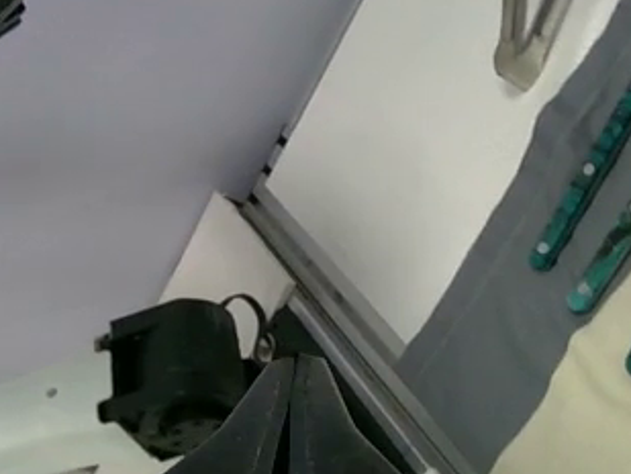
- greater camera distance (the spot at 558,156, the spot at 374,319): The spot at 374,319.
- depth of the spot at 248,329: 63.5 centimeters.
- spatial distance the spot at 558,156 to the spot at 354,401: 19.6 centimeters.
